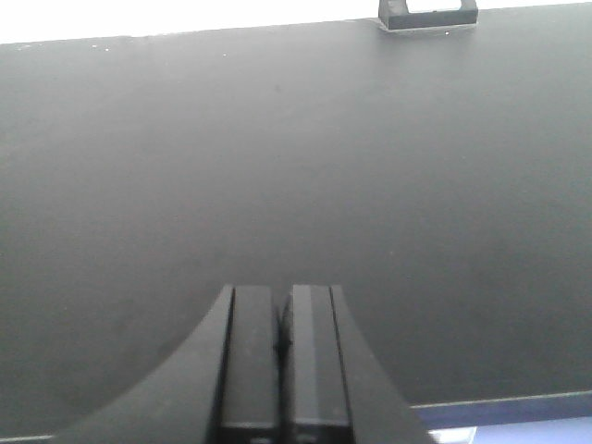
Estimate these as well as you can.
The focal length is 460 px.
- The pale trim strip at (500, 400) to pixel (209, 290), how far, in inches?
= 7.2
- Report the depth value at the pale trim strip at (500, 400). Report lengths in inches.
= 9.5
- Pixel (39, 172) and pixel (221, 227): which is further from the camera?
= pixel (39, 172)
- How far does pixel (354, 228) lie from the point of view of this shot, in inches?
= 13.9
